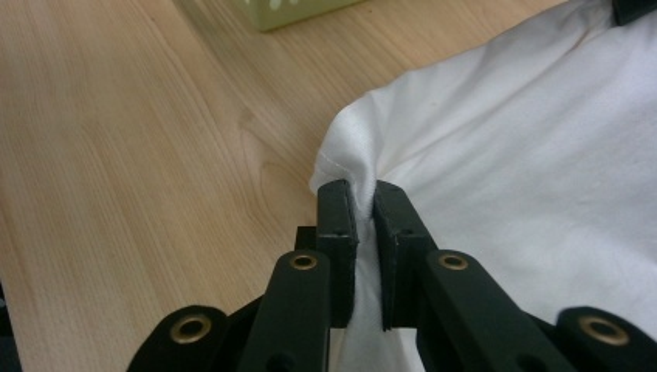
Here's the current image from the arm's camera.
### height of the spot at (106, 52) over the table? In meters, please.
0.000

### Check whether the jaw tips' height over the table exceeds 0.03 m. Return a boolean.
true

